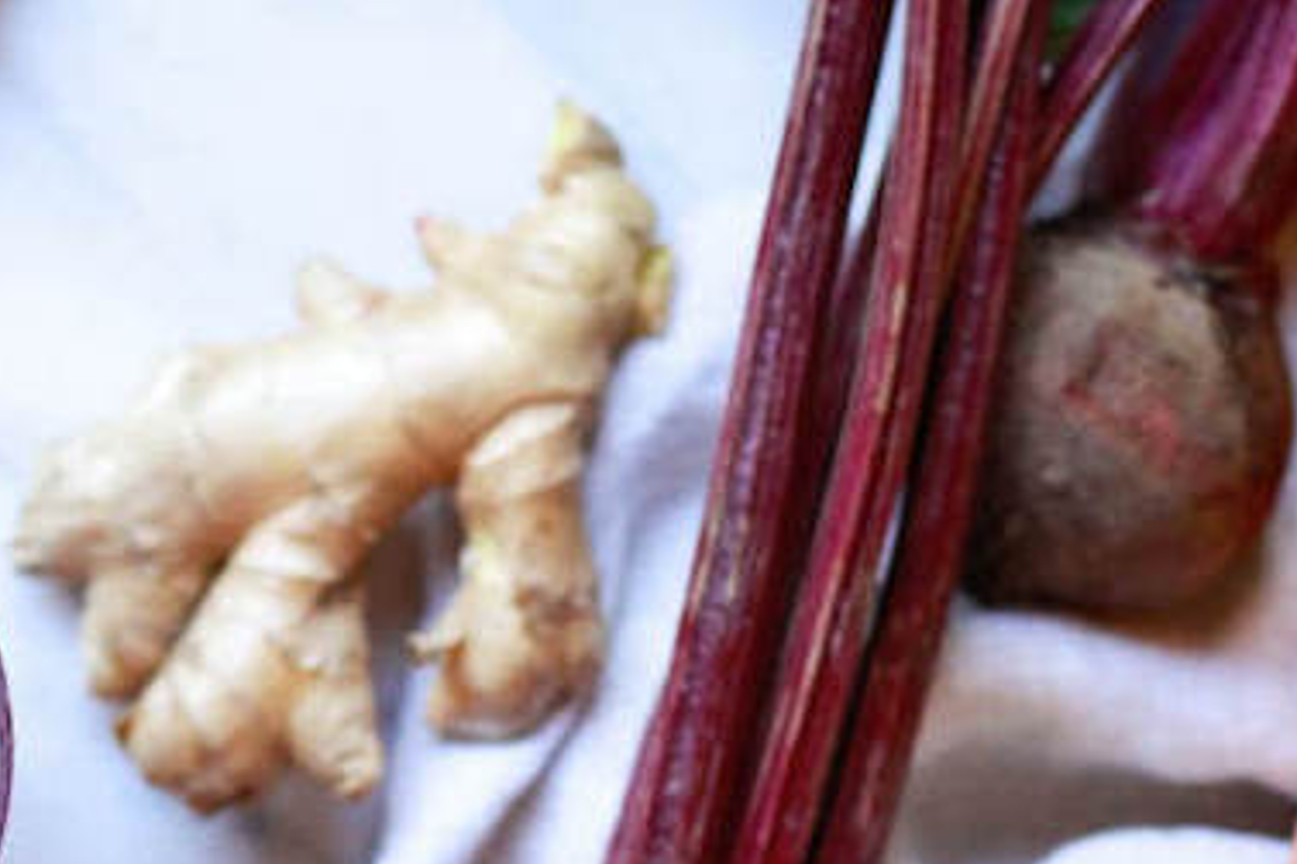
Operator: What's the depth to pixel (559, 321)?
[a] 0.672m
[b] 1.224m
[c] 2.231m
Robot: [a] 0.672m
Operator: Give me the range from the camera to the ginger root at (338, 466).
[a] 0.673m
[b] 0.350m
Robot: [a] 0.673m
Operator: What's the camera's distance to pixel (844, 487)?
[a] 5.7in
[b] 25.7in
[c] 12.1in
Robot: [b] 25.7in
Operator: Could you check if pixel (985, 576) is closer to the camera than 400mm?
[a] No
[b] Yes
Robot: [a] No
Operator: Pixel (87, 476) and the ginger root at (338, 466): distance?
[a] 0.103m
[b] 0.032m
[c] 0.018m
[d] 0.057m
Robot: [b] 0.032m
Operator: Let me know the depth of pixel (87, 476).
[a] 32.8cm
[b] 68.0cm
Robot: [b] 68.0cm
